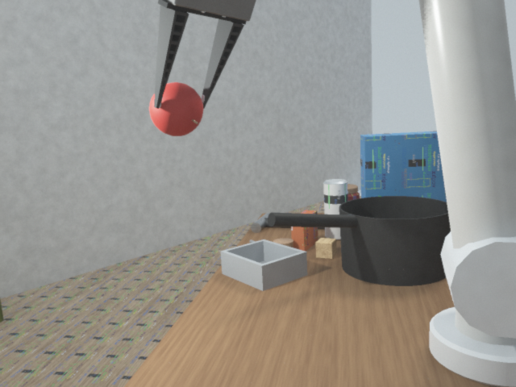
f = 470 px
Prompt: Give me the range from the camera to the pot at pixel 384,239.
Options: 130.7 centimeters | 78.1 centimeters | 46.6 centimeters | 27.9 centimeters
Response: 78.1 centimeters

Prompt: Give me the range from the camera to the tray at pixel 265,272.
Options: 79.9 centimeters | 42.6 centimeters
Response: 79.9 centimeters

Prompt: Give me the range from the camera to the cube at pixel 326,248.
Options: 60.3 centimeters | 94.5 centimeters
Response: 94.5 centimeters

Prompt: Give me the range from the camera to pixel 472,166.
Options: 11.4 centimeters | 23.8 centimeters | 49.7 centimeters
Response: 49.7 centimeters

